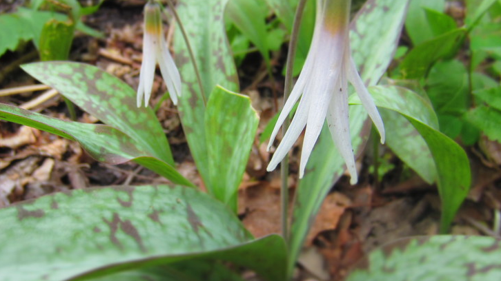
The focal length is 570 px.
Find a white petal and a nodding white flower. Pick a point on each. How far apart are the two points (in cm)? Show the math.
White petal: at (321, 96), depth: about 15.1 cm
Nodding white flower: at (328, 77), depth: about 15.1 cm
Difference in the image plane: about 0.5 cm
Depth difference = 15.1 - 15.1 = 0.0 cm
Distance = sqrt(difference in the image plane^2 + depth difference^2) = sqrt(0.5^2 + 0.0^2) = 0.5 cm
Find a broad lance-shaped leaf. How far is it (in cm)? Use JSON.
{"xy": [372, 67], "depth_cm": 20.4}
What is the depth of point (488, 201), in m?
0.240
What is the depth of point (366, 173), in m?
0.255
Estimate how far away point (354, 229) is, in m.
0.239
